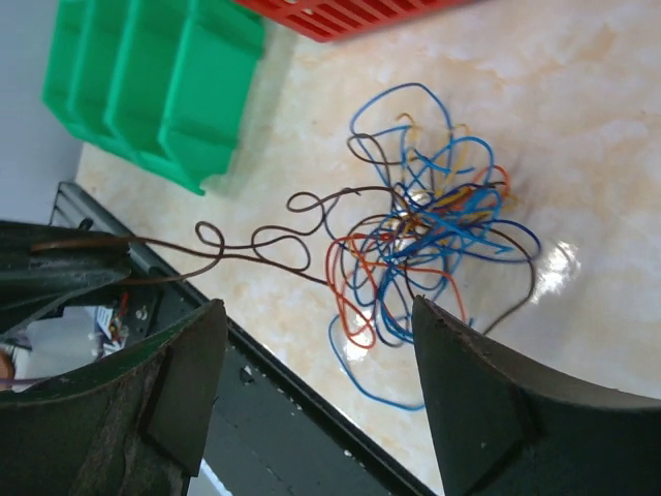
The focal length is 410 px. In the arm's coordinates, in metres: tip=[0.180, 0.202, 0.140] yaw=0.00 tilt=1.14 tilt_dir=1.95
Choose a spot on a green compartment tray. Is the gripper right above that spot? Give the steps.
Green compartment tray: at (150, 76)
Going straight down, the gripper lands at: (456, 305)
Offset right in the image ≈ -0.297 m
Offset up in the image ≈ 0.235 m
Image right, in the arm's axes = (cos(yaw), sin(yaw)) = (cos(0.00), sin(0.00)) = (1.000, 0.000)
Image up, in the arm's axes = (-sin(yaw), cos(yaw)) = (0.000, 1.000)
Move = offset right × image right + offset up × image up = -0.297 × (1.000, 0.000) + 0.235 × (0.000, 1.000) = (-0.297, 0.235) m
Target = tip + move = (0.180, 0.202) + (-0.297, 0.235) = (-0.117, 0.437) m
Length of the move = √((-0.297)² + 0.235²) = 0.379 m
Lined up (within 0.02 m)? 0.379 ≥ 0.02, so no
